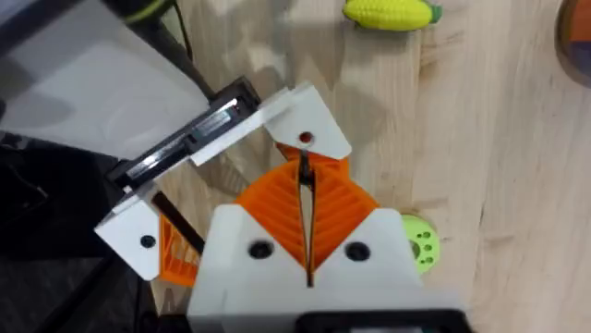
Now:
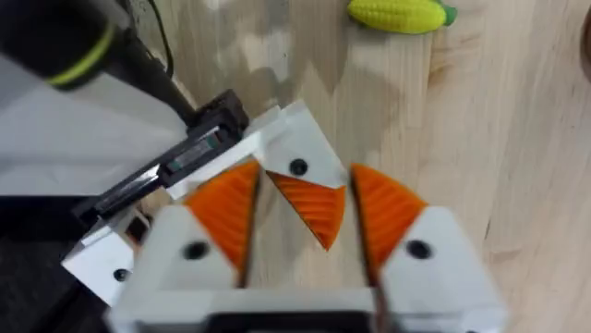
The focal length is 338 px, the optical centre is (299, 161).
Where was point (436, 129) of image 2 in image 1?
[428, 120]
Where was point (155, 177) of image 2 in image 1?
[181, 145]
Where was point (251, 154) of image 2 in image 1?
[264, 126]
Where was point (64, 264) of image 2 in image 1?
[96, 230]
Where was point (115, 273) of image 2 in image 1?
[142, 239]
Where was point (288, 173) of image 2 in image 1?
[296, 144]
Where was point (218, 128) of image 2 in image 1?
[235, 100]
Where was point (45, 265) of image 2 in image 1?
[44, 283]
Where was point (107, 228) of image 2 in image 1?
[136, 196]
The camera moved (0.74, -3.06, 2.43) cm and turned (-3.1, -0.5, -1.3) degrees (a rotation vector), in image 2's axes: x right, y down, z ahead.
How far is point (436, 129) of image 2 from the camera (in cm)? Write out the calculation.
In image 1: (428, 120)
Lens distortion: small
Corrected for the turn = (428, 120) rotated by (3.1, 0.5, 1.3) degrees = (434, 104)
Parallax in y = 104 - 129 = -25 px
Pixels from centre = 104 - 161 = -57 px
Depth = (focal length * move down - pixels from centre * move ahead) / parallax = (338 * (-3.06) - (-57) * 2.43) / (-25) = (-1034.28 - (-138.51)) / (-25) = -895.77 / (-25) = 35.8 cm
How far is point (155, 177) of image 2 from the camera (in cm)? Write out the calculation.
In image 1: (181, 145)
Lens distortion: small
Corrected for the turn = (181, 145) rotated by (3.1, 0.5, 1.3) degrees = (184, 124)
Parallax in y = 124 - 177 = -53 px
Pixels from centre = 124 - 161 = -37 px
Depth = (focal length * move down - pixels from centre * move ahead) / parallax = (338 * (-3.06) - (-37) * 2.43) / (-53) = (-1034.28 - (-89.91)) / (-53) = -944.37 / (-53) = 17.8 cm
